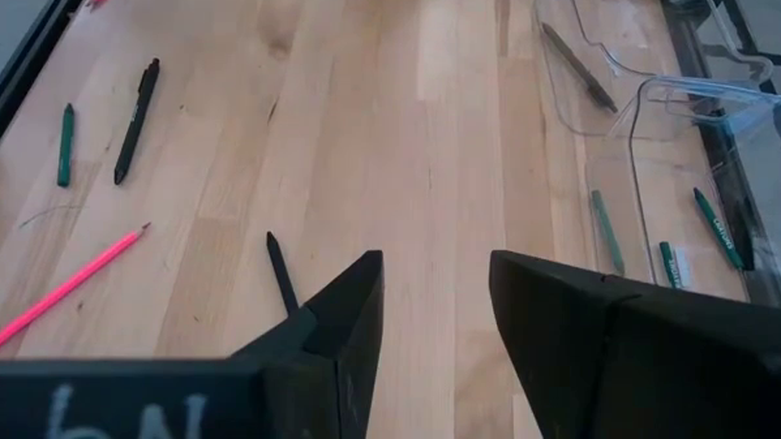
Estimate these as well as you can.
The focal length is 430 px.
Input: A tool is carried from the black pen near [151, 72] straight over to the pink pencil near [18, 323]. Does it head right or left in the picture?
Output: Left
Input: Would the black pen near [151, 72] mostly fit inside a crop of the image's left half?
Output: Yes
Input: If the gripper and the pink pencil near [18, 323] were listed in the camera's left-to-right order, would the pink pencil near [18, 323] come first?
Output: Yes
